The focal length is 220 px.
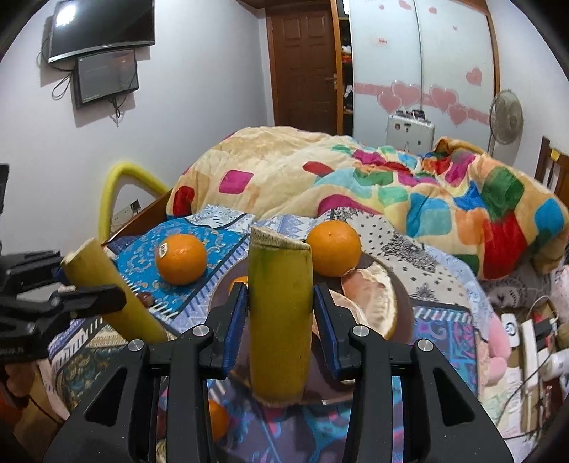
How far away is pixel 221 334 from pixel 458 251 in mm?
484

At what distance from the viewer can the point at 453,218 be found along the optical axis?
387 mm

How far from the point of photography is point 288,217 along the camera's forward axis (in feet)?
1.479

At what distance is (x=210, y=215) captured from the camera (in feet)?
1.599

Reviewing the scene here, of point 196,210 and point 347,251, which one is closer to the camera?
point 347,251

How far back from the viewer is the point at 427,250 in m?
0.356

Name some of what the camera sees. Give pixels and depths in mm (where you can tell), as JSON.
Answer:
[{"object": "power strip", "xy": [530, 342]}, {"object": "dark round plate", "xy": [403, 302], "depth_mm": 182}]

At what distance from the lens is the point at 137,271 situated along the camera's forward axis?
27.8 centimetres

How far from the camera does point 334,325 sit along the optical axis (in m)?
0.082

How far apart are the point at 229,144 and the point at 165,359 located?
772 mm

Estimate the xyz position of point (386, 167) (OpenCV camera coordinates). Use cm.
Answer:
(37.5, -23.6, 67.0)

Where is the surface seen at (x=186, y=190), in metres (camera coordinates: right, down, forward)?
(-0.304, -0.153, 0.674)

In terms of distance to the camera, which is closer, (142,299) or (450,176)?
(142,299)

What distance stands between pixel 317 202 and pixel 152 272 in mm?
330

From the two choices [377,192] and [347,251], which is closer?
[347,251]

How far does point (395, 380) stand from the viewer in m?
0.134

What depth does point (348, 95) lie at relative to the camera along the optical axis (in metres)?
1.617

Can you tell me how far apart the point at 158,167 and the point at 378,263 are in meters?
1.490
